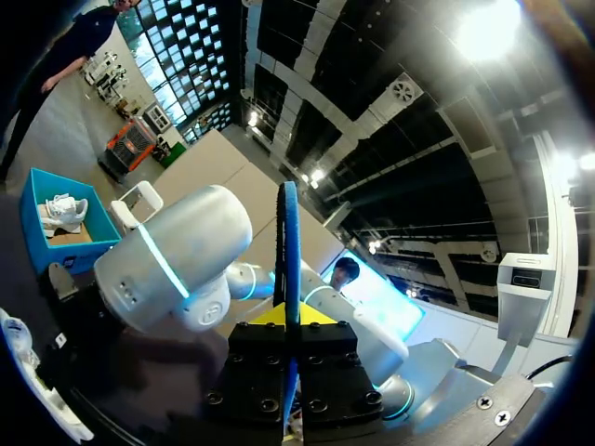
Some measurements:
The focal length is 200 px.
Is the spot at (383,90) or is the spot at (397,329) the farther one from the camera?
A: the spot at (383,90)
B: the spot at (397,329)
A
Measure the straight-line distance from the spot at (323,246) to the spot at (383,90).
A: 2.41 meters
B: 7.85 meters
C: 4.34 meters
C
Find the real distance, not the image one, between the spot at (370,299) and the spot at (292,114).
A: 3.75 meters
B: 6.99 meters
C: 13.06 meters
B
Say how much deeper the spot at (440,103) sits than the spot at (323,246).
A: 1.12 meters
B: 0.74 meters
B
